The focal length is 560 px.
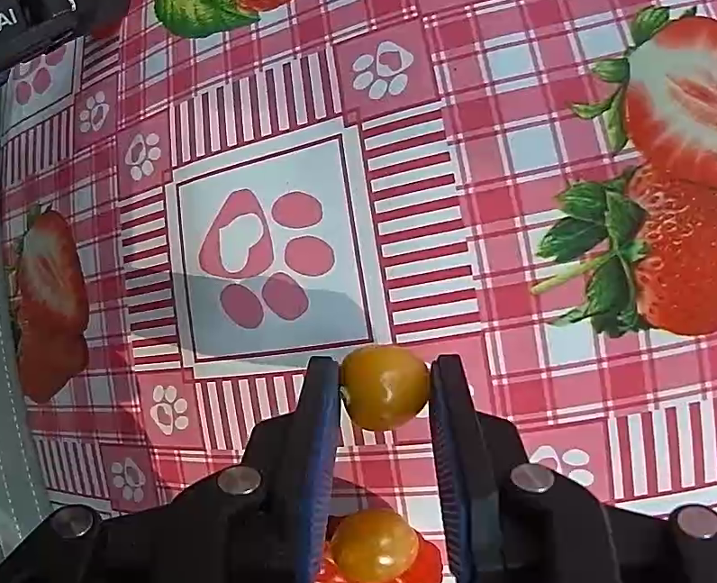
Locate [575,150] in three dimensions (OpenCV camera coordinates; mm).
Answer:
(57, -37, 135)

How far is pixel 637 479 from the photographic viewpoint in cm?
12.7

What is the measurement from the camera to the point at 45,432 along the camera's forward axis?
21.8 centimetres

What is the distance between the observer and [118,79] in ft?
0.663

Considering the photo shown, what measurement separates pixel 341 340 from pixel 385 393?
1.80 inches

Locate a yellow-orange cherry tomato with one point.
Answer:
(384, 388)

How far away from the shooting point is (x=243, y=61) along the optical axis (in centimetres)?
17.6

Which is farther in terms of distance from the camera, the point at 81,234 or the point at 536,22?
the point at 81,234

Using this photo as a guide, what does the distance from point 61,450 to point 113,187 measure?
4.63 inches

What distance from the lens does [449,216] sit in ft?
0.487

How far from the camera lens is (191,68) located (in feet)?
0.607

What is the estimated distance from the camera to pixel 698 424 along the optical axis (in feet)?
0.397

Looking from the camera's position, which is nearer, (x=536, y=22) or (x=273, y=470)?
(x=273, y=470)

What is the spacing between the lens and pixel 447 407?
98mm

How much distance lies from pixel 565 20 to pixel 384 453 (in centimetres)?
13.4

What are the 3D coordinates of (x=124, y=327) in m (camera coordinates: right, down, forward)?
(-0.088, 0.015, 0.196)

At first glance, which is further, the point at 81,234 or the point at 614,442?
the point at 81,234

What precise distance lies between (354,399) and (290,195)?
0.075m
